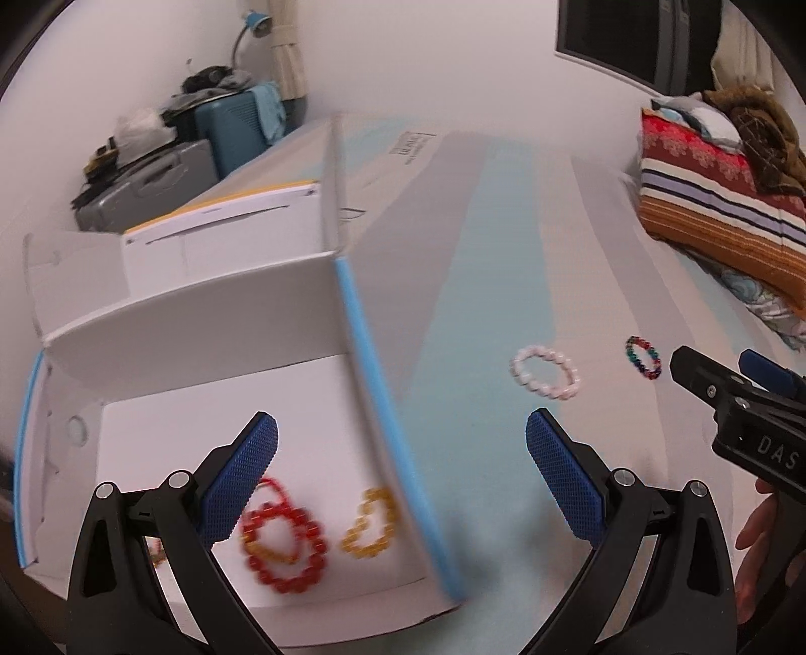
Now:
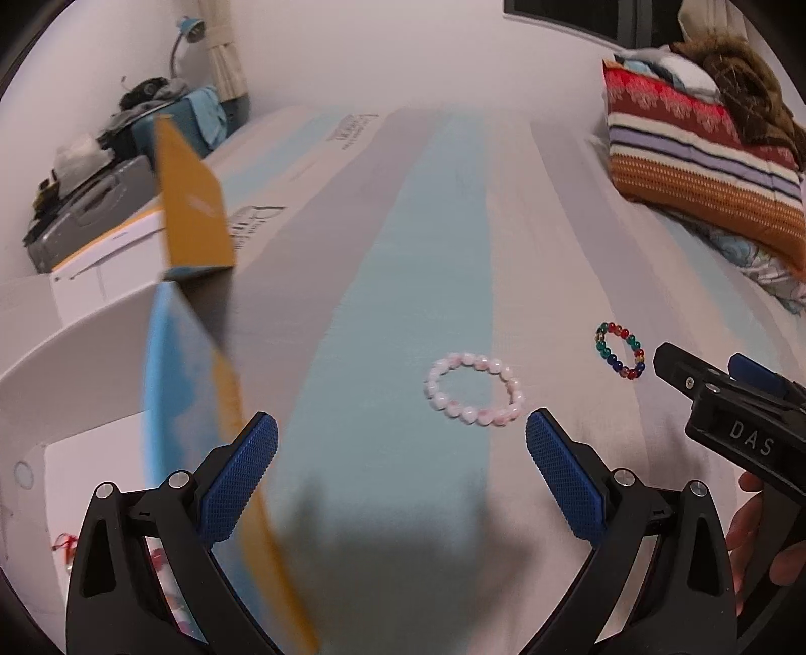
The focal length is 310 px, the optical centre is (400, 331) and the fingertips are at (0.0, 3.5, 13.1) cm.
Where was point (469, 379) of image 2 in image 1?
[541, 365]
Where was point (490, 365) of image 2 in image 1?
[556, 356]
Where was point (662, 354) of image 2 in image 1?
[679, 359]
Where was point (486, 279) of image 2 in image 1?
[546, 294]
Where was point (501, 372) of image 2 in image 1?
[564, 362]
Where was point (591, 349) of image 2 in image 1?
[622, 355]
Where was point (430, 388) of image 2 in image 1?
[517, 368]
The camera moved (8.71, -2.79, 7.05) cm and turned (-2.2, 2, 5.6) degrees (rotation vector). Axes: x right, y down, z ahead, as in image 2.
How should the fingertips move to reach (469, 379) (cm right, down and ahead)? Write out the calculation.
Match in image 1: (541, 365)
Lens distortion: too large to triangulate
Depth by eye ≈ 24.2 cm
Right of the camera ≈ 5.5 cm
Down from the camera ≈ 3.9 cm
Offset = (right, down, depth) − fingertips = (5.5, 3.9, 24.2) − (0.0, 3.5, 13.1) = (5.5, 0.4, 11.1) cm
Is that point where the fingertips would close? no
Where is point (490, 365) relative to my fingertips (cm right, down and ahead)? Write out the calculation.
Match in image 1: (556, 356)
Lens distortion: too large to triangulate
Depth by eye ≈ 24.5 cm
Right of the camera ≈ 7.4 cm
Down from the camera ≈ 2.8 cm
Offset = (right, down, depth) − fingertips = (7.4, 2.8, 24.5) − (0.0, 3.5, 13.1) = (7.4, -0.7, 11.4) cm
Is that point where the fingertips would close? no
